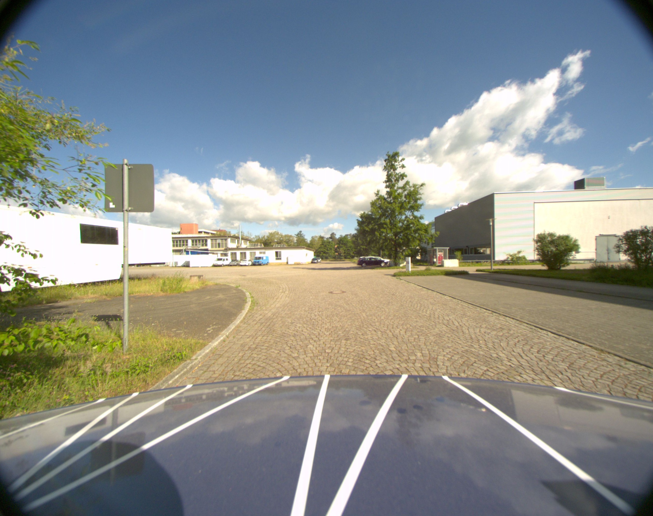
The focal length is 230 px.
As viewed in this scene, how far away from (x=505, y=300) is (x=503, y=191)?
2653 centimetres

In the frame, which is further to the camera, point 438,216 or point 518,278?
point 438,216

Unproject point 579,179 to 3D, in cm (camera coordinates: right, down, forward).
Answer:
(3136, -1014, 2859)

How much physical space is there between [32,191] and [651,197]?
1845 inches

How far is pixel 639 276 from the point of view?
965 centimetres

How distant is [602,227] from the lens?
2685cm

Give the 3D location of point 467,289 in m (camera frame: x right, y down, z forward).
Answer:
(6.23, 1.27, 10.22)

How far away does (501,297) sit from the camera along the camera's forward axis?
26.7ft

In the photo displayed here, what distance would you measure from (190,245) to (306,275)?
49.2 meters

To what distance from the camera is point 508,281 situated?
11.9m

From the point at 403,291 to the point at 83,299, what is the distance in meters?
13.6

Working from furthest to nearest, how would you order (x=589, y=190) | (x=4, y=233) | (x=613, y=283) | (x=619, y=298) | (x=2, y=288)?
(x=589, y=190) > (x=613, y=283) > (x=4, y=233) > (x=619, y=298) > (x=2, y=288)

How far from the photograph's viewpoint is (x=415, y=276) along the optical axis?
53.1 feet

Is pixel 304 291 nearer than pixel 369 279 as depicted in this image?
Yes

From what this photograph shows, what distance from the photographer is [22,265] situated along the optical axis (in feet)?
29.7

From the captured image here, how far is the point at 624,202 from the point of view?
26.7m

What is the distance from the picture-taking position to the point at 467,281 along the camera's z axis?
1293 cm

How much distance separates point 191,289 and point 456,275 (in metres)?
16.5

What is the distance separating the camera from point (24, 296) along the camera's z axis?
2603 millimetres

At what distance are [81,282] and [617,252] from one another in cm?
2601

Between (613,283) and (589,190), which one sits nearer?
(613,283)

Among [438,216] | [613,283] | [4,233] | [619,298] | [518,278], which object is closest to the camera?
[619,298]

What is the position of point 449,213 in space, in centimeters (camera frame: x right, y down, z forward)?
(2062, -789, 3876)
